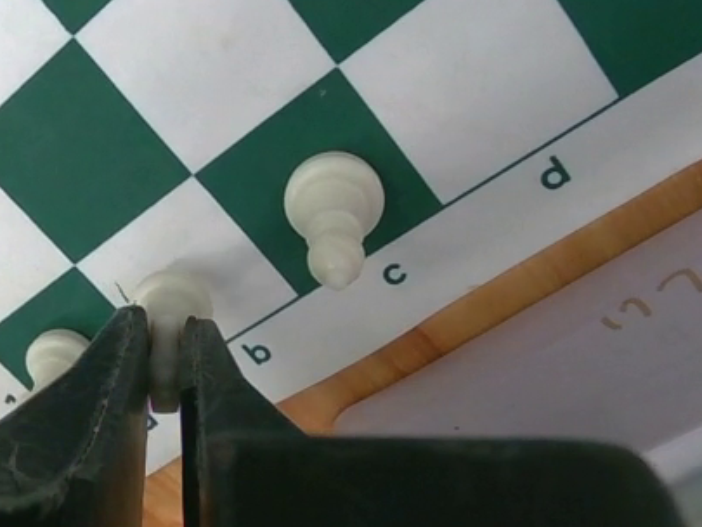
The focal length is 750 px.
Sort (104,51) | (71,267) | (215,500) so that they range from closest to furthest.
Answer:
(215,500), (104,51), (71,267)

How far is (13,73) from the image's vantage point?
0.463 ft

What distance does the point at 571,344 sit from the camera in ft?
0.513

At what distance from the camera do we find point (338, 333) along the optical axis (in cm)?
17.4

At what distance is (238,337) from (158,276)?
0.99 inches

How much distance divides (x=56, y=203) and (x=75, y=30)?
0.128 ft

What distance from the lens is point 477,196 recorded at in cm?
15.8

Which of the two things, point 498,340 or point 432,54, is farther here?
point 498,340

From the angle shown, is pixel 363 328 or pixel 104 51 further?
pixel 363 328

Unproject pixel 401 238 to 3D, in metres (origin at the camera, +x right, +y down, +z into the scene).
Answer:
(0.010, -0.005, 0.163)

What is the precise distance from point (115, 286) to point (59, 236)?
0.017 m

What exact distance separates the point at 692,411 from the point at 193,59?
0.343 feet

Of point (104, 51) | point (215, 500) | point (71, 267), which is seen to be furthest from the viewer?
point (71, 267)

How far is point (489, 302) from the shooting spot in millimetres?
171

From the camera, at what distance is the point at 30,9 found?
0.135 m

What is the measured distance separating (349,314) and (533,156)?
51 millimetres

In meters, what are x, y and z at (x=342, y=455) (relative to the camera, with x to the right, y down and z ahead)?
(-0.001, 0.009, 0.034)

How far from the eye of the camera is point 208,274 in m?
0.165

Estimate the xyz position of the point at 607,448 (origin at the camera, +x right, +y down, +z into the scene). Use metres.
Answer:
(0.011, 0.008, 0.037)

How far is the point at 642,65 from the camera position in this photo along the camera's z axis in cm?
14.6

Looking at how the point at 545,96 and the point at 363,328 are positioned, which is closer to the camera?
the point at 545,96

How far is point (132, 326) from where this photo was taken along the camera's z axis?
0.132m

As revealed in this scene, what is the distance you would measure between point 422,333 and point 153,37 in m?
0.088
